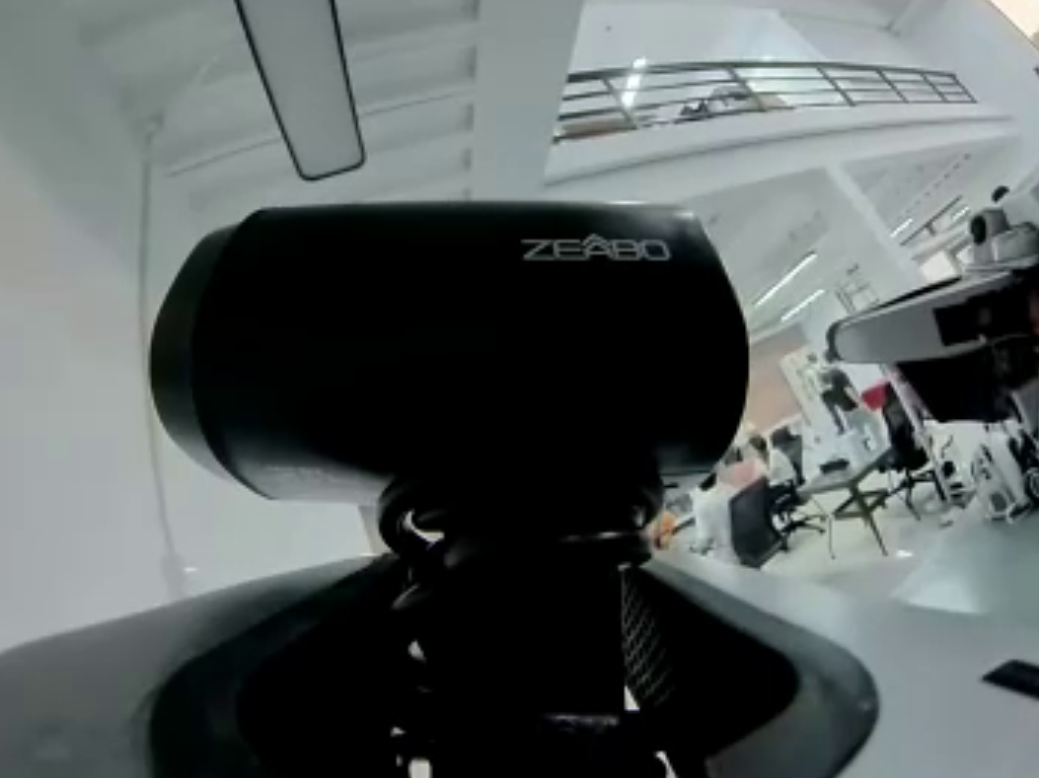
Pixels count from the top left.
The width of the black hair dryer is 2.8 inches.
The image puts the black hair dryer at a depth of 3.8 inches.
